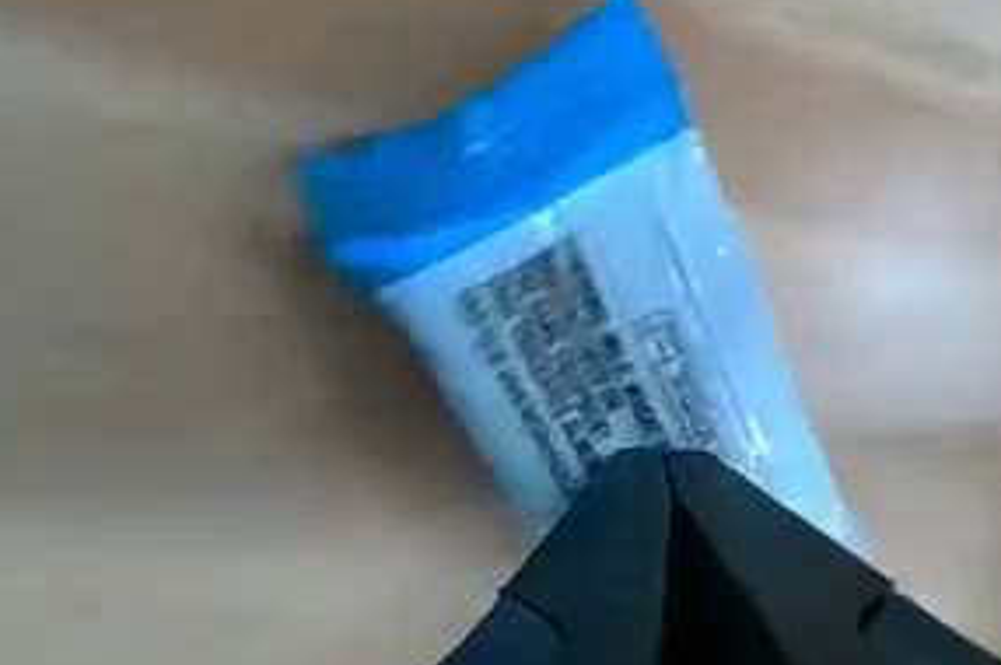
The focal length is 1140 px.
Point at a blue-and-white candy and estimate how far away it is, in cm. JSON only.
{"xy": [544, 295], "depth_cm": 10.2}
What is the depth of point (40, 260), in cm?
9.3
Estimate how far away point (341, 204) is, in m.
0.097
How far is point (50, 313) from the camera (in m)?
0.095
